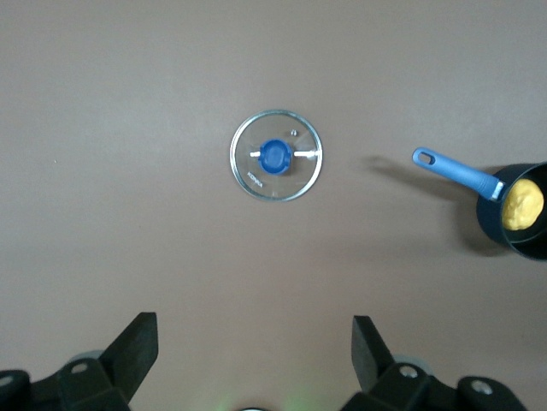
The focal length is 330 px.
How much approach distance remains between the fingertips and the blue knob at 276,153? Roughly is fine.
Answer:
42 centimetres.
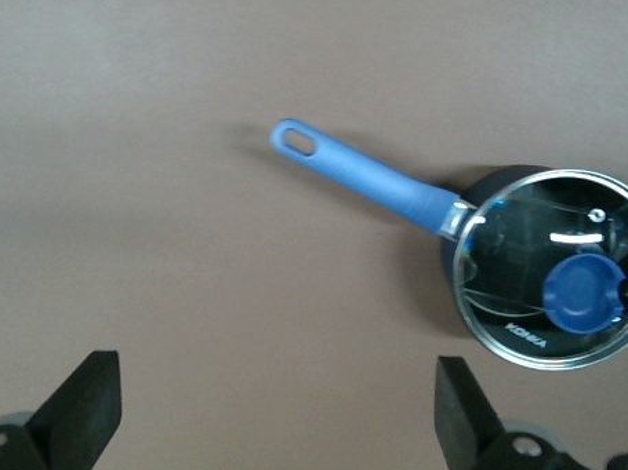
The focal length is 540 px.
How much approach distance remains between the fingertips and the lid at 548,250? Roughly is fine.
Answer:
31 centimetres.
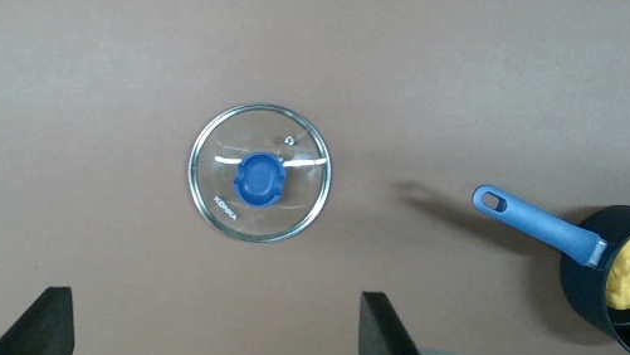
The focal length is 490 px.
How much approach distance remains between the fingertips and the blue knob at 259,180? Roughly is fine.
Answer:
38 centimetres.
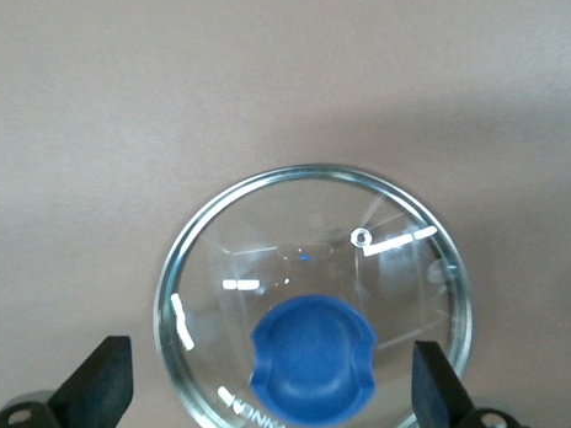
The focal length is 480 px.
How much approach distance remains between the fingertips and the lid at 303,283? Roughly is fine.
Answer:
10 centimetres.
